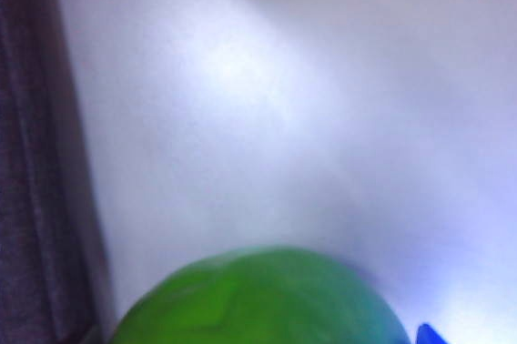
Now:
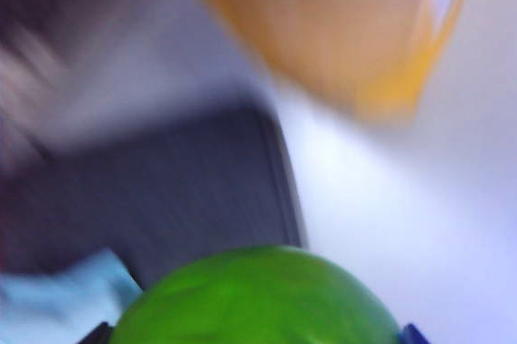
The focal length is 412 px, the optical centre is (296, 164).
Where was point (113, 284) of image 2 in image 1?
out of view
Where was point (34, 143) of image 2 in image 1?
out of view
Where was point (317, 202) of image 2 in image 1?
[110, 68]
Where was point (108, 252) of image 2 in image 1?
out of view
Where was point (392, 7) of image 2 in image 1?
out of view
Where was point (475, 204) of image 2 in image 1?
[430, 81]
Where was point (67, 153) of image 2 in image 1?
out of view
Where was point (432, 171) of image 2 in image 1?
[352, 8]
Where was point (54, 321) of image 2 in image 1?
out of view
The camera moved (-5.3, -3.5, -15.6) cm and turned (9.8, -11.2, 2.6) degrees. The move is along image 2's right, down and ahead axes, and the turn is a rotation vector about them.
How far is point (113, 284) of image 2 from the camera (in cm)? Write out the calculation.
Same point in image 1: out of view, so can't triangulate
Depth by eye ~ 31.3 cm
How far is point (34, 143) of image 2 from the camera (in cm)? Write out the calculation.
Same point in image 1: out of view, so can't triangulate
Depth by eye ~ 38.5 cm
